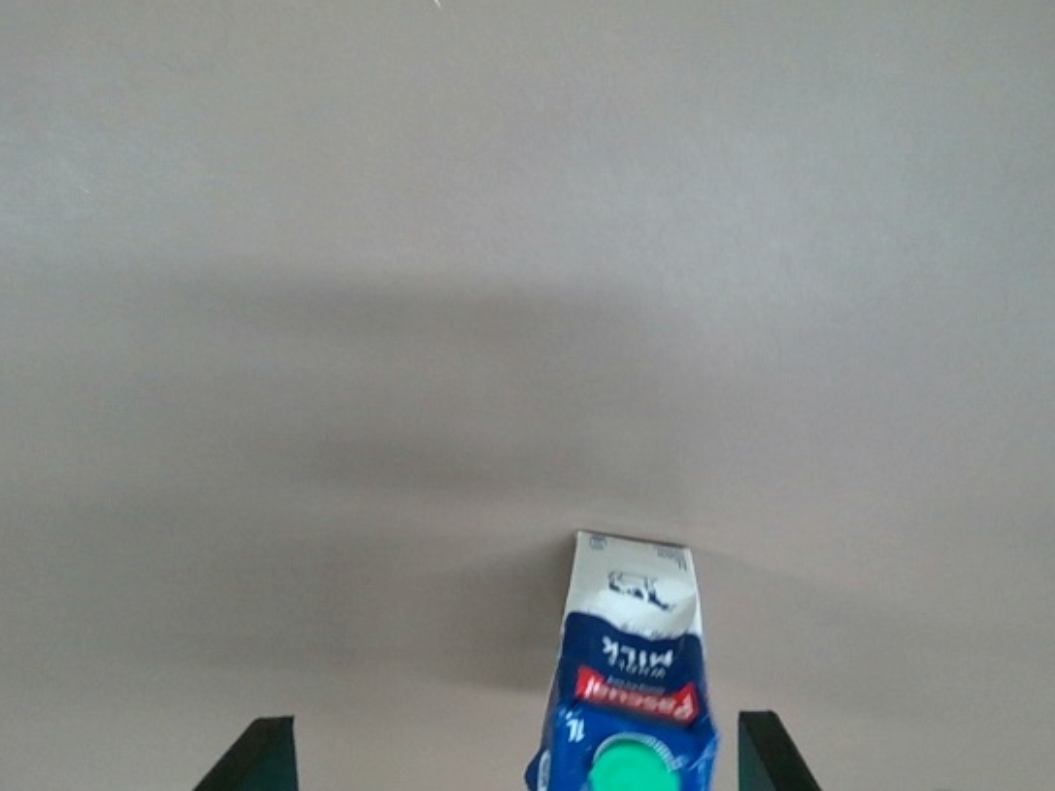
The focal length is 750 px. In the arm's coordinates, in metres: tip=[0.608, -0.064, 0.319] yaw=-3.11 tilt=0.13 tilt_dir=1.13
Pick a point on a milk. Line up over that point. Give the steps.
Milk: at (631, 762)
Spot straight below the gripper: (573, 432)
Error right in the image ≈ 0.030 m
Error up in the image ≈ -0.099 m
Image right, in the arm's axes = (cos(yaw), sin(yaw)) = (cos(-3.11), sin(-3.11)) = (-1.000, -0.032)
Image up, in the arm's axes = (-sin(yaw), cos(yaw)) = (0.032, -1.000)
Move = error right · image right + error up · image up = 0.030 · (-1.000, -0.032) + (-0.099) · (0.032, -1.000) = (-0.033, 0.098) m
Goal = tip + move = (0.608, -0.064) + (-0.033, 0.098) = (0.575, 0.034) m
Length of the move = √((-0.033)² + 0.098²) = 0.103 m
Lined up already (within 0.02 m)? 0.103 ≥ 0.02, so no
